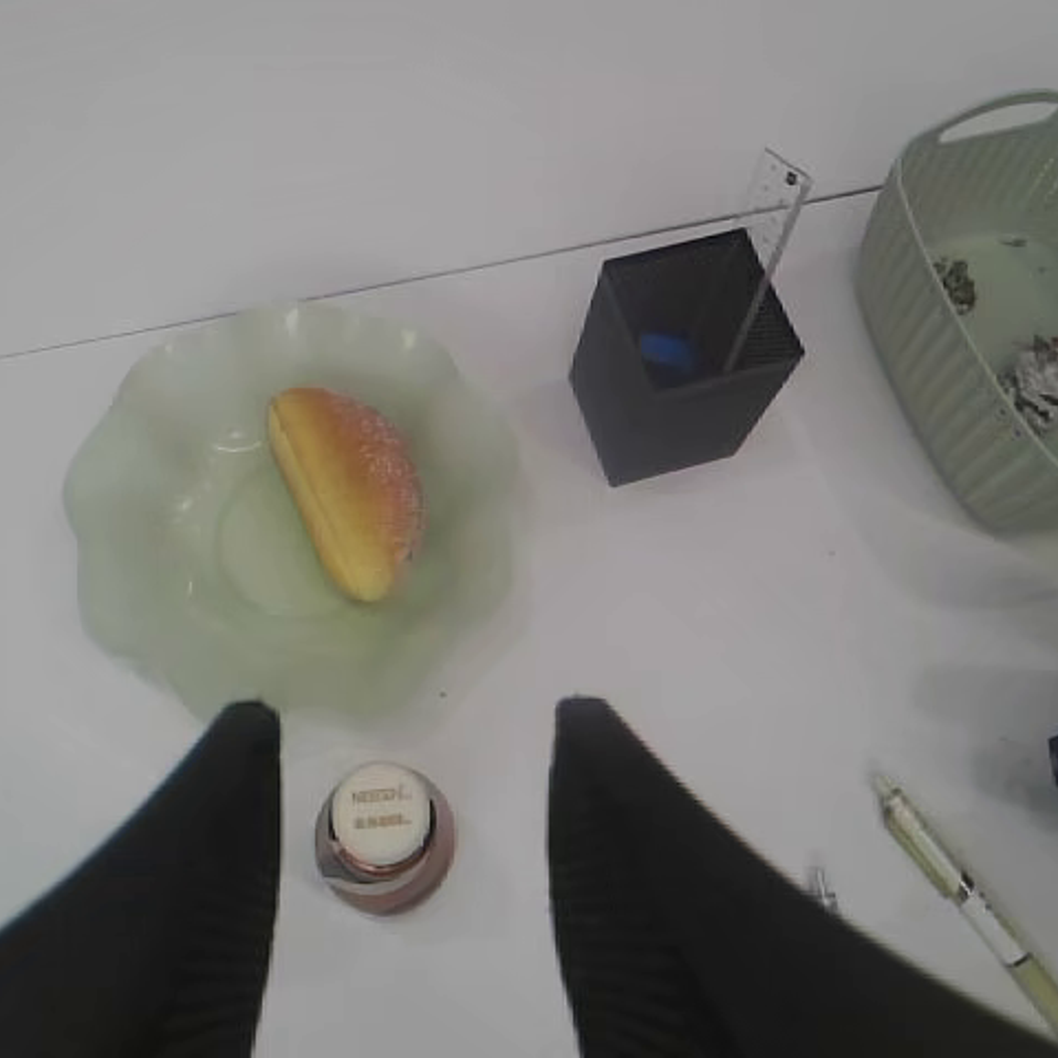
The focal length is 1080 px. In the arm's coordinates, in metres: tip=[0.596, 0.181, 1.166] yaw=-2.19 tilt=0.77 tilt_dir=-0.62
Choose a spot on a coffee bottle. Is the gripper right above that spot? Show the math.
Coffee bottle: at (384, 827)
Spot straight below the gripper: (397, 905)
Error right in the image ≈ -0.005 m
Error up in the image ≈ 0.020 m
Image right, in the arm's axes = (cos(yaw), sin(yaw)) = (cos(-2.19), sin(-2.19)) = (-0.580, -0.814)
Image up, in the arm's axes = (-sin(yaw), cos(yaw)) = (0.814, -0.580)
Move = error right × image right + error up × image up = -0.005 × (-0.580, -0.814) + 0.020 × (0.814, -0.580) = (0.019, -0.008) m
New position = tip + move = (0.596, 0.181) + (0.019, -0.008) = (0.615, 0.173) m
Distance to move = √(0.019² + (-0.008)²) = 0.021 m
Lined up (within 0.02 m)? 0.021 ≥ 0.02, so no
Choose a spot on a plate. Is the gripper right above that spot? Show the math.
Plate: at (133, 532)
Spot straight below the gripper: (397, 905)
Error right in the image ≈ -0.130 m
Error up in the image ≈ 0.170 m
Image right, in the arm's axes = (cos(yaw), sin(yaw)) = (cos(-2.19), sin(-2.19)) = (-0.580, -0.814)
Image up, in the arm's axes = (-sin(yaw), cos(yaw)) = (0.814, -0.580)
Move = error right × image right + error up × image up = -0.130 × (-0.580, -0.814) + 0.170 × (0.814, -0.580) = (0.214, 0.007) m
New position = tip + move = (0.596, 0.181) + (0.214, 0.007) = (0.810, 0.188) m
Distance to move = √(0.214² + 0.007²) = 0.214 m
Lined up (within 0.02 m)? 0.214 ≥ 0.02, so no
